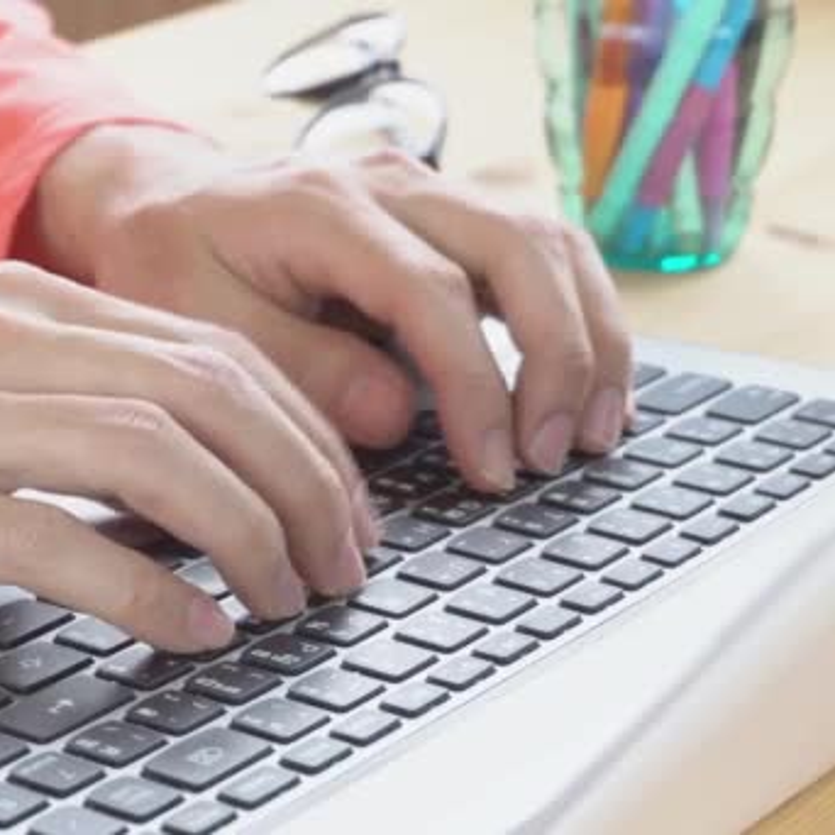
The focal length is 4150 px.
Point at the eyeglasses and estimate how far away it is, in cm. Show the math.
Pixel: (360, 91)
Edges: (286, 50), (443, 137)
Apparent span = sqrt((443 - 286)**2 + (137 - 50)**2) = 179 px
Physical span ~ 6.3 cm
Distance from the camera = focal length * physical span / apparent span = 4150 * 6.3 / 179 = 146.1 cm
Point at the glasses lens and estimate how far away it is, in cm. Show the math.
Pixel: (379, 123)
Edges: (301, 135), (445, 115)
Apparent span = sqrt((445 - 301)**2 + (135 - 115)**2) = 145 px
Physical span ~ 5.0 cm
Distance from the camera = focal length * physical span / apparent span = 4150 * 5.0 / 145 = 143.1 cm
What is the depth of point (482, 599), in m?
1.076
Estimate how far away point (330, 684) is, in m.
1.025
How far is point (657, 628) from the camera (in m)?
1.054
